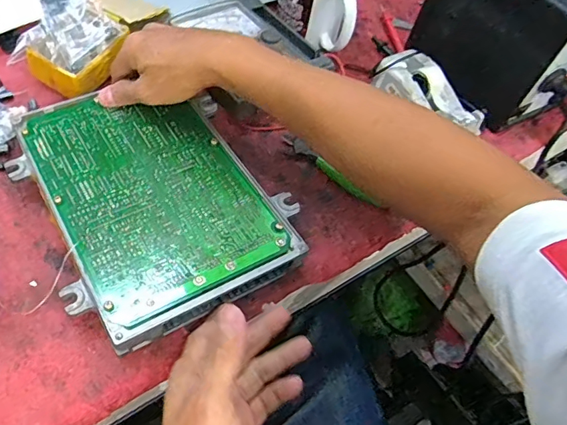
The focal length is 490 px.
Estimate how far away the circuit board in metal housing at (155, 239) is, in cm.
41.5
